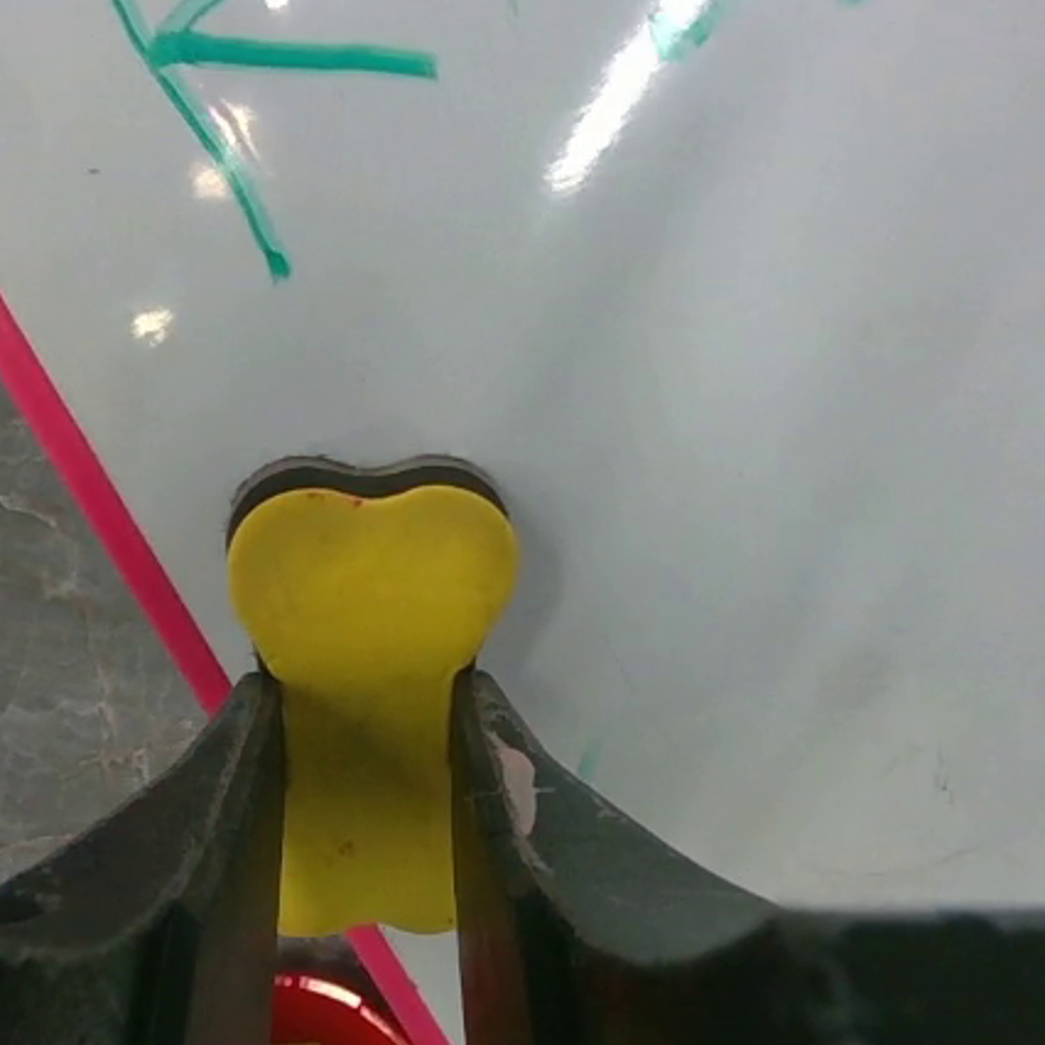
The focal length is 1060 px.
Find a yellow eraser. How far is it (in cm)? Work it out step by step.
Location: (371, 575)
Opposite edges: (372, 469), (372, 923)
Size in the image = 923 - 469 = 454 px
Physical size ≈ 6.3 cm
Distance = focal length × physical size / size in the image = 1060 × 6.3 / 454 = 14.7 cm
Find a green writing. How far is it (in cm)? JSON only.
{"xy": [307, 60], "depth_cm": 12.4}
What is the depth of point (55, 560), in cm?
30.7
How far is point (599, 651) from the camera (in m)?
0.16
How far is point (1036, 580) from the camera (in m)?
0.16
